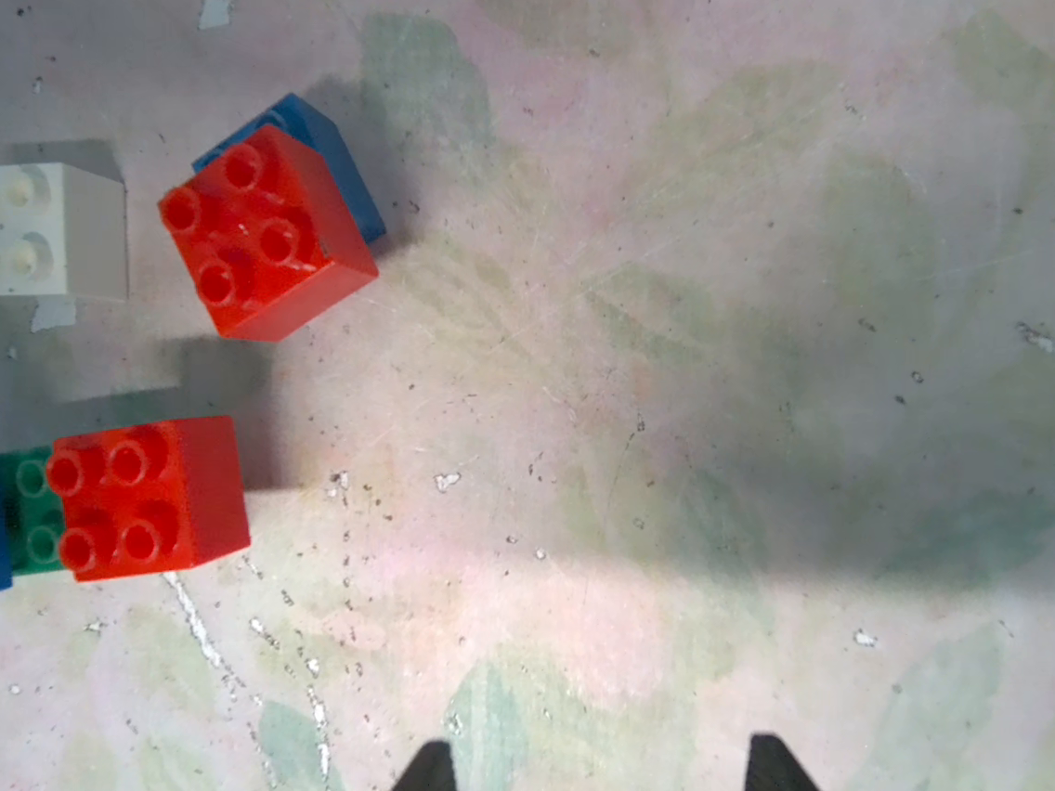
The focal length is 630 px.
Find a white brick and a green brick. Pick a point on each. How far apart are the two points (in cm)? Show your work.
White brick: at (42, 217), depth ~ 16.6 cm
Green brick: at (35, 508), depth ~ 15.1 cm
Offset across the image ~ 7.0 cm
Depth offset = 16.6 - 15.1 = 1.5 cm
Total distance = sqrt(offset across the image**2 + depth offset**2) = sqrt(7.0**2 + 1.5**2) = 7.2 cm
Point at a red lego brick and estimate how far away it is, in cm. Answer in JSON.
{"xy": [258, 221], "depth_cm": 13.6}
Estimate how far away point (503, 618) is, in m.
0.171
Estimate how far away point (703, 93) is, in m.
0.157
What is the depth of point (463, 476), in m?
0.171
